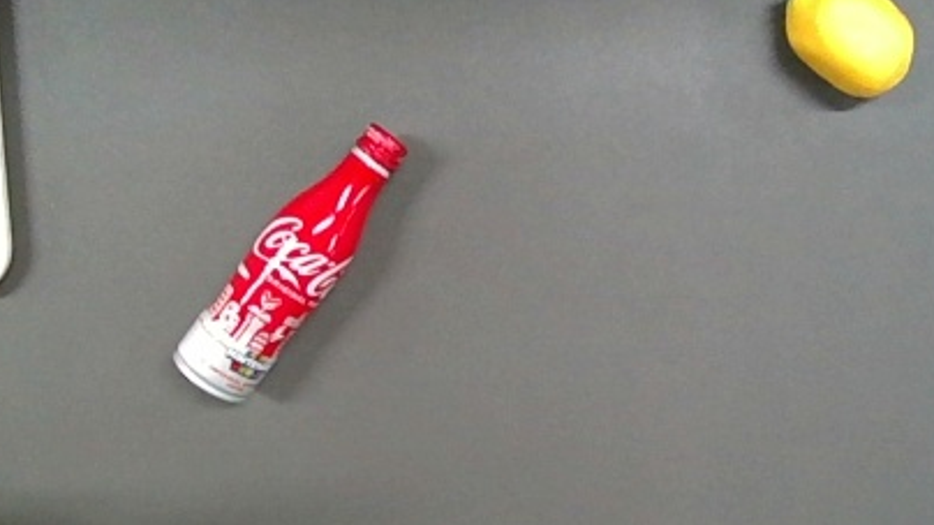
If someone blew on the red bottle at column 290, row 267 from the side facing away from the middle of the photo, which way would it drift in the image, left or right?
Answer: right
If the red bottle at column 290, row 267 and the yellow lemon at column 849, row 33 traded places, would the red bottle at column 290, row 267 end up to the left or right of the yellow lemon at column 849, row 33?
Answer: right
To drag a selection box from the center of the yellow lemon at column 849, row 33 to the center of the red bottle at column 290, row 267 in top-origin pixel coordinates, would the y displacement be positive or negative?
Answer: positive
